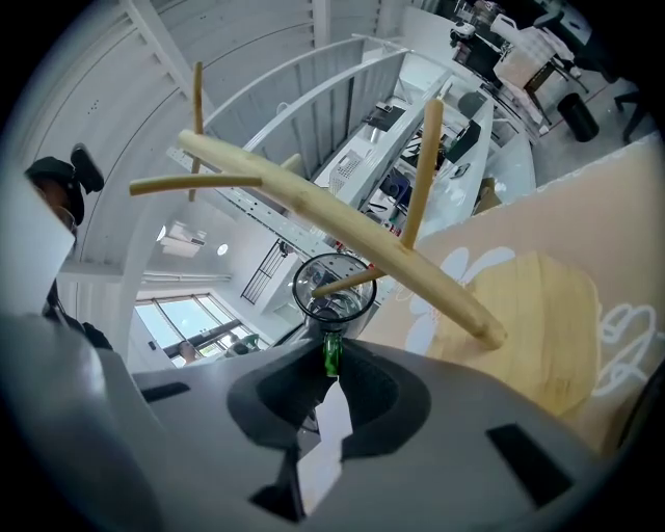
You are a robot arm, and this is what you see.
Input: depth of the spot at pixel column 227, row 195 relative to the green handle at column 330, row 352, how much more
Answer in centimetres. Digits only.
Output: 36
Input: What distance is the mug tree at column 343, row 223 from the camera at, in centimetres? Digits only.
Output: 8
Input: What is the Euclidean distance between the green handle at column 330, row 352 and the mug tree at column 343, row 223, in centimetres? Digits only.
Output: 8
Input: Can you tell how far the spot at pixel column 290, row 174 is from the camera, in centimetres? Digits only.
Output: 8
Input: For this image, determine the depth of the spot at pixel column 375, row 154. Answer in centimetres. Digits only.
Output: 46
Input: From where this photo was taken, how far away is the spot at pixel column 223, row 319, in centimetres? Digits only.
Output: 478
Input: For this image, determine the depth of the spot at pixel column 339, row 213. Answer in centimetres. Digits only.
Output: 8
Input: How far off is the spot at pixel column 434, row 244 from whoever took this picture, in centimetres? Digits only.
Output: 30
